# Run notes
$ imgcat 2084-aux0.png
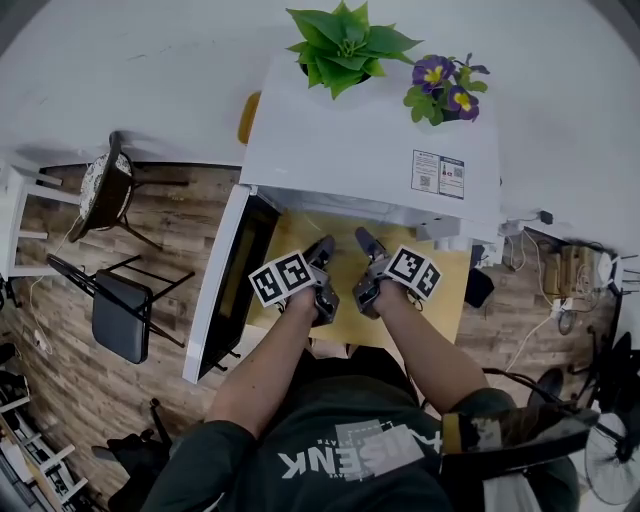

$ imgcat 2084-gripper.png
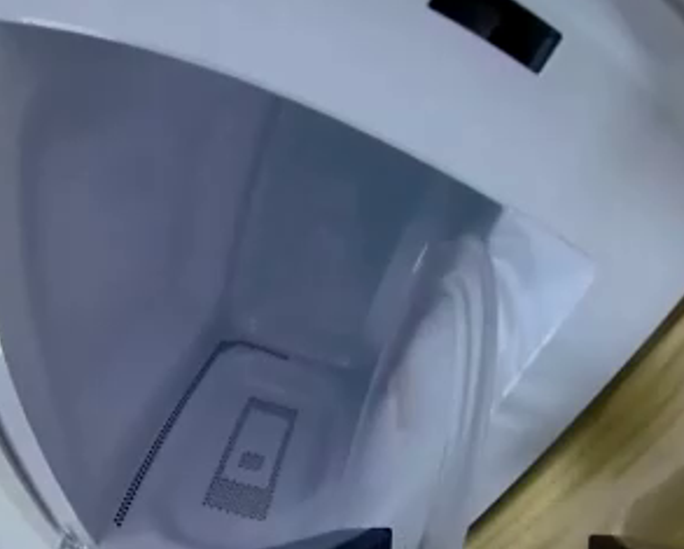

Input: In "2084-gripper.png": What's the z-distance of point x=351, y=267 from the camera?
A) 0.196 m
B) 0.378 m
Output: B) 0.378 m
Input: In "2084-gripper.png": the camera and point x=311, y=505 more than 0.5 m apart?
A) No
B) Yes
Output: A) No
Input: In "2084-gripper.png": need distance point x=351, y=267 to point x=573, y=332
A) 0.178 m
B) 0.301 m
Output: B) 0.301 m
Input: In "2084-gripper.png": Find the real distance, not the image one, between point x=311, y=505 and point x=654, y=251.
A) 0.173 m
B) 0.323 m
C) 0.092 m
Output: B) 0.323 m
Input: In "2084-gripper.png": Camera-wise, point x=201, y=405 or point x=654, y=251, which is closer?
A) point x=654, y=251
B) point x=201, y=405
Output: A) point x=654, y=251
